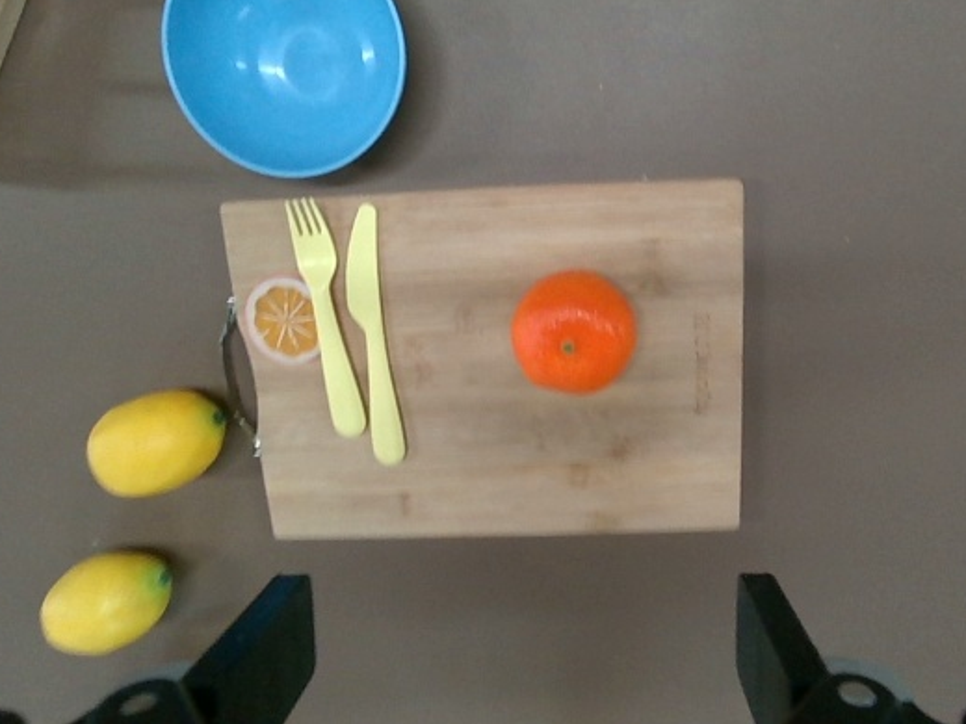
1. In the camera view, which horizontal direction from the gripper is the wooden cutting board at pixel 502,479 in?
Left
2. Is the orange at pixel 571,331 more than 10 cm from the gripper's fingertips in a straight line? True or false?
True
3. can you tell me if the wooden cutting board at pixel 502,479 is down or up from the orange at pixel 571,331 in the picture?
Down
